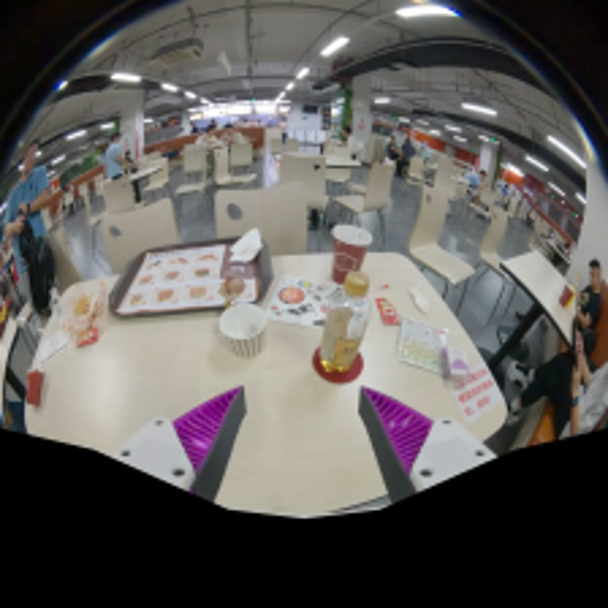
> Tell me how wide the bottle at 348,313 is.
Roughly 54 mm.
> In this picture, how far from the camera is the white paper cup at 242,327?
It's roughly 403 mm from the lens.
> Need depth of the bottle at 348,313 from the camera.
295 mm or so.
